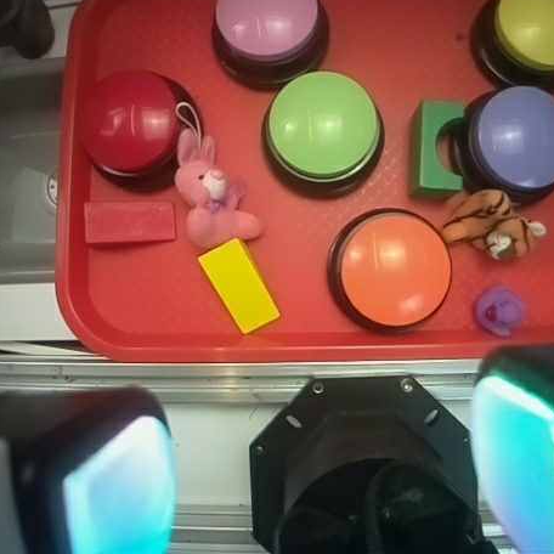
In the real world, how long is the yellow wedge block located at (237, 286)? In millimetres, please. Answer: 63 millimetres.
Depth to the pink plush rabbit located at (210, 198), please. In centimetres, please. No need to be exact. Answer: 25 centimetres.
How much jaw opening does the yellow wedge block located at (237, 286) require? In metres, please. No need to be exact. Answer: 0.03 metres.
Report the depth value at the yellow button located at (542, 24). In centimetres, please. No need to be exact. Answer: 27 centimetres.
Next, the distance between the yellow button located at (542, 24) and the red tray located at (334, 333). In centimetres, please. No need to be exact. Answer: 27 centimetres.
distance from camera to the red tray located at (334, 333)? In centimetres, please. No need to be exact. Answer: 29 centimetres.
